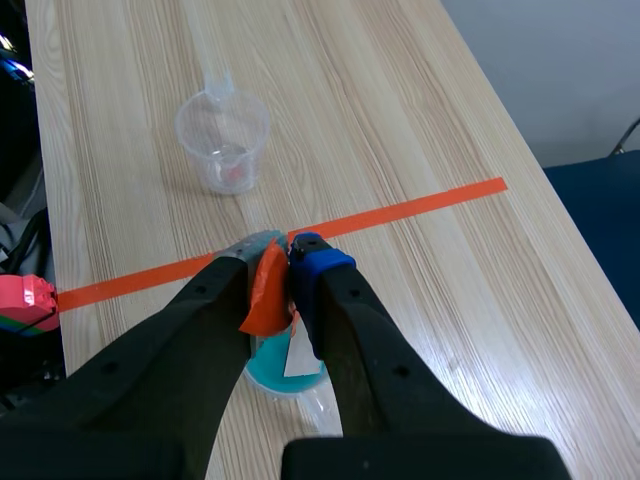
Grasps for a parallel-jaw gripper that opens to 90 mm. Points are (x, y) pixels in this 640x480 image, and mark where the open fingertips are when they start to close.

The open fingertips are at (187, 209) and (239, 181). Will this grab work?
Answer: No

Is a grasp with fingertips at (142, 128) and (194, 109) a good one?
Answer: No

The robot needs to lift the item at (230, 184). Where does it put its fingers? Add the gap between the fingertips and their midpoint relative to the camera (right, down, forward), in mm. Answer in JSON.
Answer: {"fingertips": [[159, 158], [211, 136]], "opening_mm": 58, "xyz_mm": [-147, -95, 407]}

